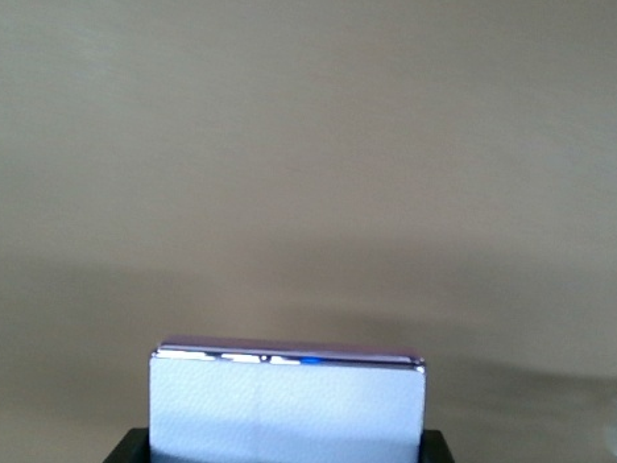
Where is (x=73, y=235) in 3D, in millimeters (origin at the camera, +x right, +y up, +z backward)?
(-127, -2, -278)

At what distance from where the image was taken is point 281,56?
0.880ft

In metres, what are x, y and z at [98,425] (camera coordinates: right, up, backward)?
(-0.123, -0.113, -0.293)

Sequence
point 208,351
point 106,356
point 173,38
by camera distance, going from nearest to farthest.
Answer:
point 208,351 < point 173,38 < point 106,356

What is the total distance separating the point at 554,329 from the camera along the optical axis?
0.29 metres

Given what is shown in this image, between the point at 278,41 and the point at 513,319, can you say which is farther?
the point at 513,319

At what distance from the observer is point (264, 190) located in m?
0.28

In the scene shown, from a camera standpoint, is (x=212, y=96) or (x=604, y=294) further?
(x=604, y=294)

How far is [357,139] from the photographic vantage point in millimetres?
275

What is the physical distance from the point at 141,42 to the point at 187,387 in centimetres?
19.8

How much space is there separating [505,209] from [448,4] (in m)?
0.11

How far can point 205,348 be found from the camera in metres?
0.14

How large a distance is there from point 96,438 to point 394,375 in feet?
0.78

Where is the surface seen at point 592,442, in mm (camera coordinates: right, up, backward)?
(178, -132, -304)

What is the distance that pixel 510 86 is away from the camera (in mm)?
273

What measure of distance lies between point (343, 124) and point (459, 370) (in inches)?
6.16

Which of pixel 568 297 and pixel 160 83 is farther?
pixel 568 297

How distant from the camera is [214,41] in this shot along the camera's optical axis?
0.27 metres

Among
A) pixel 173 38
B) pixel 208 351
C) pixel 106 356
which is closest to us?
pixel 208 351

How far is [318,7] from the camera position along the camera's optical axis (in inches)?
10.45

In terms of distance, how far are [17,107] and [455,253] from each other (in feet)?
0.80

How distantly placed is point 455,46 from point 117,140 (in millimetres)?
183

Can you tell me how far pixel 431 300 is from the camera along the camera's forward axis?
0.29 metres
